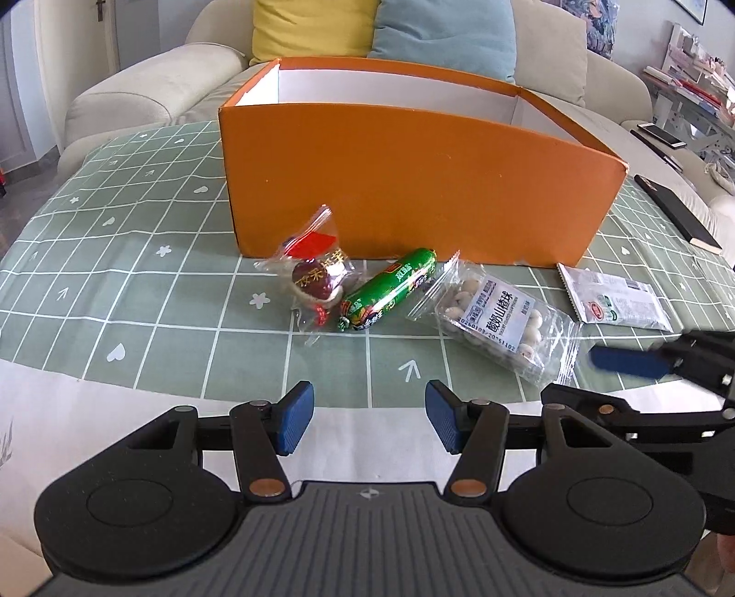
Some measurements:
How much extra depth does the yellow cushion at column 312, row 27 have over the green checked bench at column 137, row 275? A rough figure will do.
The yellow cushion at column 312, row 27 sits 53 centimetres further back.
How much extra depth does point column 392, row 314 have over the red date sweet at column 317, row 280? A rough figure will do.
Point column 392, row 314 sits 3 centimetres further back.
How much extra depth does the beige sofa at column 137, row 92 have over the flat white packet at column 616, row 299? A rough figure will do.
The beige sofa at column 137, row 92 sits 22 centimetres further back.
